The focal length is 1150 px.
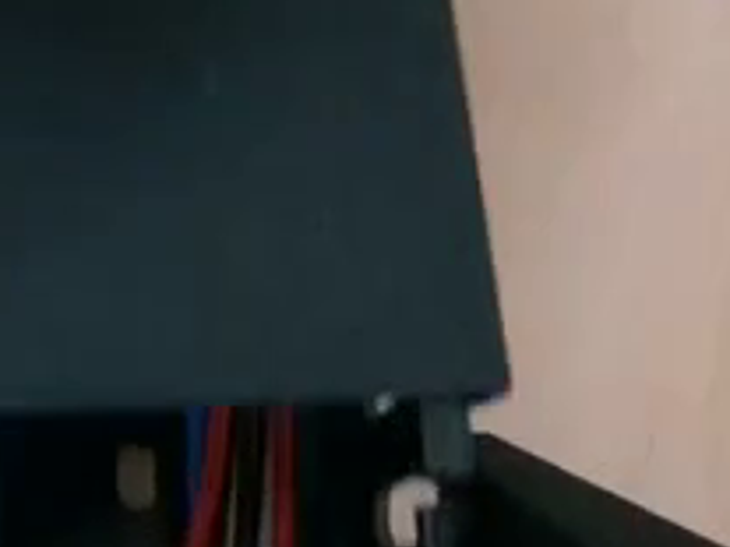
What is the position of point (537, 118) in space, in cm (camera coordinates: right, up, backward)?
(2.2, 2.1, -16.6)

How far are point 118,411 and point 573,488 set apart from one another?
0.121 ft

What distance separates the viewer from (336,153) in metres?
0.104

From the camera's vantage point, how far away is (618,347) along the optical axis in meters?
0.159

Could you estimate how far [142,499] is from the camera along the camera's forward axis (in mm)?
104

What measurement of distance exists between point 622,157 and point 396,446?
0.256ft

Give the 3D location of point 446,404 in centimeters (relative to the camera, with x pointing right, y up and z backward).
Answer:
(0.6, -1.1, -10.0)

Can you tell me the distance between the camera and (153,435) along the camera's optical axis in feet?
0.347

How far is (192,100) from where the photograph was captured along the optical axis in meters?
0.102

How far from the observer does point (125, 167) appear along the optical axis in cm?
9.9

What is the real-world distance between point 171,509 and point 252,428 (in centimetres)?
1.1

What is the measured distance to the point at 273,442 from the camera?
4.18 inches

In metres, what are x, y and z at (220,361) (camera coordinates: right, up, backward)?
(-0.012, -0.007, -0.094)

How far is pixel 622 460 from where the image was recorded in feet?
0.508

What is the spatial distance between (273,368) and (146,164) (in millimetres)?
21

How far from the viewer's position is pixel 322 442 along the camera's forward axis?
108 millimetres

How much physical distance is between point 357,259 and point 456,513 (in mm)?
23
